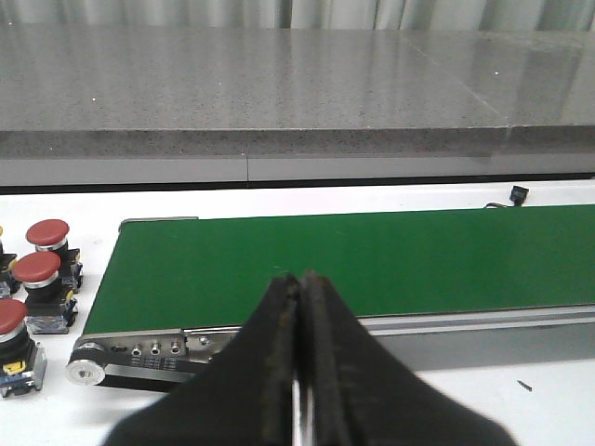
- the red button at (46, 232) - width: 3.7 centimeters.
